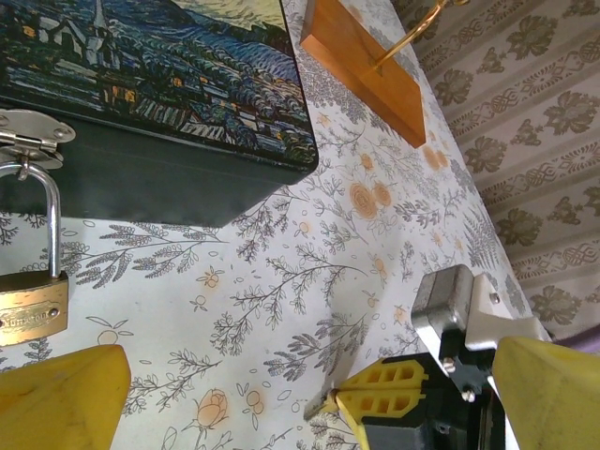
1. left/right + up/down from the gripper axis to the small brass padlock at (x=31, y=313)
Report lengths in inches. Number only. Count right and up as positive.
[-4.2, -0.8]
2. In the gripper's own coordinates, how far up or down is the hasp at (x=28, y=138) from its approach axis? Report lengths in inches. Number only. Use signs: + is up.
1.9
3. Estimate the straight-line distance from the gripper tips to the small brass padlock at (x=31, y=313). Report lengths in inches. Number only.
4.6
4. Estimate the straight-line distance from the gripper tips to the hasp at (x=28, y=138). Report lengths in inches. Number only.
4.3
